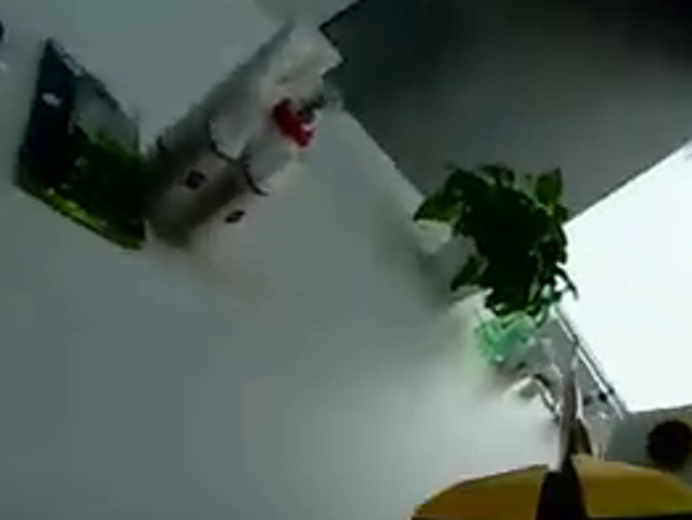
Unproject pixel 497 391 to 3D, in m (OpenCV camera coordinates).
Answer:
(0.316, 0.289, 1.169)

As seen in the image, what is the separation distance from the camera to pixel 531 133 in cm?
283.3

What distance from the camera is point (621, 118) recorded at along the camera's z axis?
2622mm

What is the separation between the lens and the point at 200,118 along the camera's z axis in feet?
1.335

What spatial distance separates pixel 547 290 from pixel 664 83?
2096mm

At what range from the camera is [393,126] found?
3.257 metres

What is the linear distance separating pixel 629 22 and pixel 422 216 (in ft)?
7.678

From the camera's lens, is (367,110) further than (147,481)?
Yes

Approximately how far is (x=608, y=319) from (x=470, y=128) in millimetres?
1311

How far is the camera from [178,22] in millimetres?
684

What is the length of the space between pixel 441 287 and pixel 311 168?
0.521 m

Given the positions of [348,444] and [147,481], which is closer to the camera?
[147,481]

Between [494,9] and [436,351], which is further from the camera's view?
[494,9]

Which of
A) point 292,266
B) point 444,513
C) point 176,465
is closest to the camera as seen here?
point 444,513

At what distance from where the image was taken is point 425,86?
3252 mm

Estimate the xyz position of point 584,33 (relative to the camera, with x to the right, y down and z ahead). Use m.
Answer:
(1.347, -1.350, 2.891)

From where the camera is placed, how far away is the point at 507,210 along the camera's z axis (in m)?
1.193

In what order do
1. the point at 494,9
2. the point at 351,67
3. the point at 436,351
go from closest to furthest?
the point at 436,351 → the point at 494,9 → the point at 351,67

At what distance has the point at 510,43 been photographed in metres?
3.092

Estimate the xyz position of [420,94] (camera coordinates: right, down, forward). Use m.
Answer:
(0.418, -0.987, 3.245)

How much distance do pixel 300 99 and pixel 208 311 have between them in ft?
0.590

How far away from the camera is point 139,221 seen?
0.404 m

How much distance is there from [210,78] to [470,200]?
69.7cm
